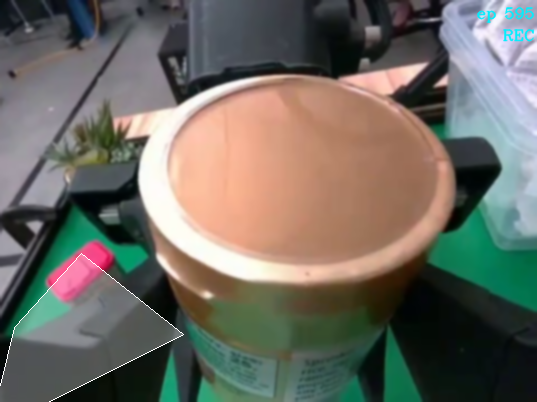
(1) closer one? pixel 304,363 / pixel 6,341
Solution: pixel 6,341
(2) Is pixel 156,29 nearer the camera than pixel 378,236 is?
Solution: no
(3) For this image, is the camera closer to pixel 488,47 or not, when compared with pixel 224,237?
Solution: no
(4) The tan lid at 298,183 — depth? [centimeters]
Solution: 7.0cm
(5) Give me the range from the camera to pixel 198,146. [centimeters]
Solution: 7.6cm
